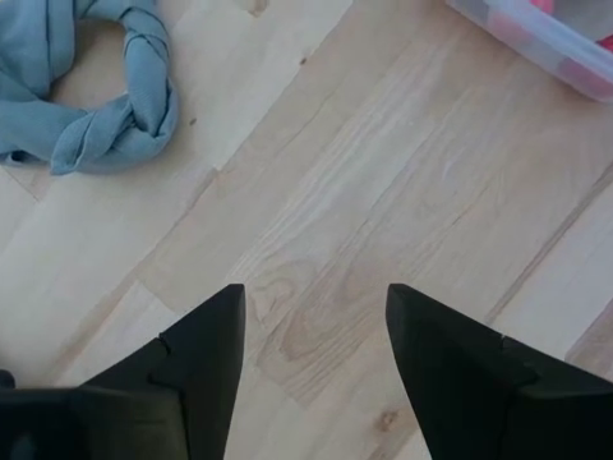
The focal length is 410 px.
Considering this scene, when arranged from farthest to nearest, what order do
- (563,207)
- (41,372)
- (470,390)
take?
1. (41,372)
2. (563,207)
3. (470,390)

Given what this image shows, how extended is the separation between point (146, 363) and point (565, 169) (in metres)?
0.27

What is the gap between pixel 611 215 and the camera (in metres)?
0.25

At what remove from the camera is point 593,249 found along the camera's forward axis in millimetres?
250

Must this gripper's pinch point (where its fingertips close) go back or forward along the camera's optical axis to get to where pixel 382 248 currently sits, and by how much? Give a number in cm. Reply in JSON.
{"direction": "forward", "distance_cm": 15.1}

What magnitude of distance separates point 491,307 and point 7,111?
0.32 meters

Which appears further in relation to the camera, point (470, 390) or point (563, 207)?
point (563, 207)

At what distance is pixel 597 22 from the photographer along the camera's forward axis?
25.9 centimetres

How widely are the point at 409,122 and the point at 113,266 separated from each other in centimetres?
21.8

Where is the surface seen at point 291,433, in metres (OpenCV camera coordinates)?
(-0.010, 0.127, 0.257)

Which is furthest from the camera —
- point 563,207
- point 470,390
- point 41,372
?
point 41,372

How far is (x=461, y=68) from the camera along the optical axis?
26.6 centimetres

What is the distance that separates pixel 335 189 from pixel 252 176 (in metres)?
0.06

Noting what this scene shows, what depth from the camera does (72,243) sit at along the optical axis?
0.917 feet

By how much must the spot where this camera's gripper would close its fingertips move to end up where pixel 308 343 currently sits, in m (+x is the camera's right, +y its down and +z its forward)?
(-0.003, 0.051, 0.150)

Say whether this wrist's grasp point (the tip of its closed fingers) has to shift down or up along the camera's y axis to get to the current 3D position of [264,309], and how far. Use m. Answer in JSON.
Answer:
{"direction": "down", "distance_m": 0.031}

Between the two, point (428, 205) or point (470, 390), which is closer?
point (470, 390)

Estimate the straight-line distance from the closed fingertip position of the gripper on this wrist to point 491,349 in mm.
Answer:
48

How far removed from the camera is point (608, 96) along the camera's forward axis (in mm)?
242

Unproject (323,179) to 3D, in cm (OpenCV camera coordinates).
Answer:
(1.0, -3.2, 26.8)

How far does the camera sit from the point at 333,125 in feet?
0.89

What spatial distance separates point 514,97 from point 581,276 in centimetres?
11.4

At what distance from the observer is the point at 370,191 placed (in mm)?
264

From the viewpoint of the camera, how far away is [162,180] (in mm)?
277

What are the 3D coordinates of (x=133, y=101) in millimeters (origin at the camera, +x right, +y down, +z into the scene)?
(-108, -80, 250)

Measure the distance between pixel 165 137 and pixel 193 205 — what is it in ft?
0.16
